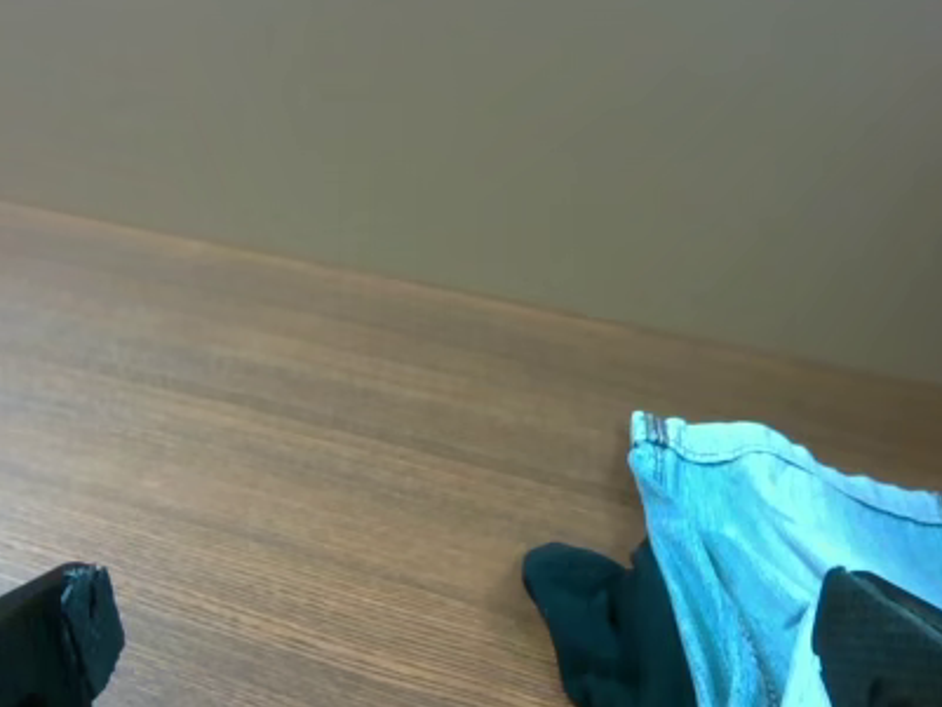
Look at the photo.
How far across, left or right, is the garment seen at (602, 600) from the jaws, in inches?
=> 2.2 to the right
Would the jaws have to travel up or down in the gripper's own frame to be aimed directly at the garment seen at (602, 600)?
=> down
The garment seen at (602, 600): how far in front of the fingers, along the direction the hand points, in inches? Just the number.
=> 6.7
